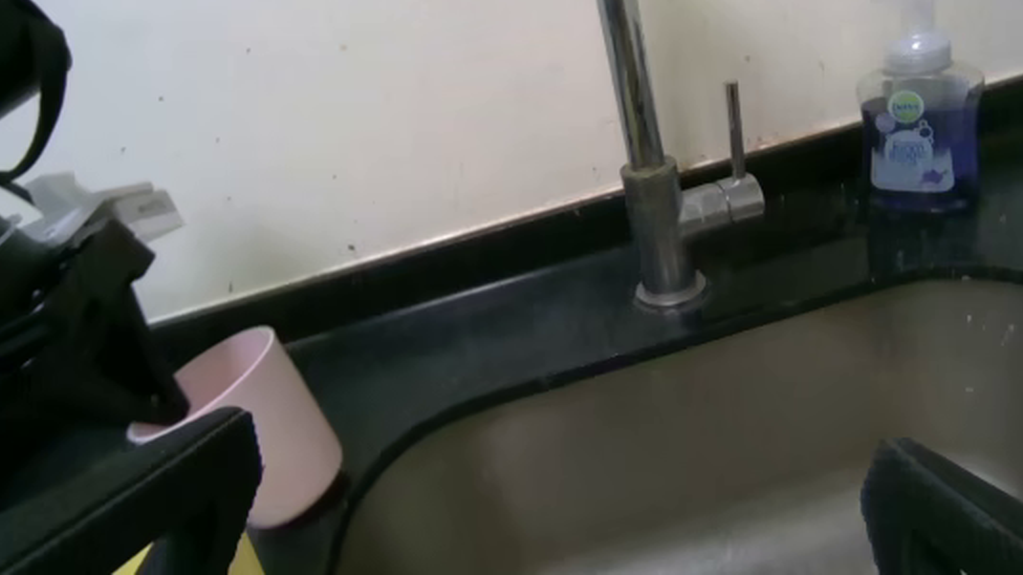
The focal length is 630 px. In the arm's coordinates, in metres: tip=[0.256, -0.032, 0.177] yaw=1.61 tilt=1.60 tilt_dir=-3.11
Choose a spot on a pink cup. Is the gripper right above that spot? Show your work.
Pink cup: at (213, 375)
Going straight down, the gripper lands: below the picture
Offset right in the picture ≈ -0.228 m
Offset up in the picture ≈ 0.195 m
Picture right, in the arm's axes = (cos(yaw), sin(yaw)) = (cos(1.61), sin(1.61)) = (-0.039, 0.999)
Picture up, in the arm's axes = (-sin(yaw), cos(yaw)) = (-0.999, -0.039)
Move = offset right × picture right + offset up × picture up = -0.228 × (-0.039, 0.999) + 0.195 × (-0.999, -0.039) = (-0.186, -0.235) m
New position = tip + move = (0.256, -0.032) + (-0.186, -0.235) = (0.070, -0.267) m
Distance to move = √((-0.186)² + (-0.235)²) = 0.300 m
Lined up (within 0.02 m)? 0.300 ≥ 0.02, so no
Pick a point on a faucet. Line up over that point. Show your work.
Faucet: at (672, 212)
Going straight down, the gripper lands: below the picture
Offset right in the picture ≈ 0.037 m
Offset up in the picture ≈ 0.314 m
Picture right, in the arm's axes = (cos(yaw), sin(yaw)) = (cos(1.61), sin(1.61)) = (-0.039, 0.999)
Picture up, in the arm's axes = (-sin(yaw), cos(yaw)) = (-0.999, -0.039)
Move = offset right × picture right + offset up × picture up = 0.037 × (-0.039, 0.999) + 0.314 × (-0.999, -0.039) = (-0.315, 0.025) m
New position = tip + move = (0.256, -0.032) + (-0.315, 0.025) = (-0.059, -0.007) m
Distance to move = √((-0.315)² + 0.025²) = 0.316 m
Already lined up (within 0.02 m)? 0.316 ≥ 0.02, so no
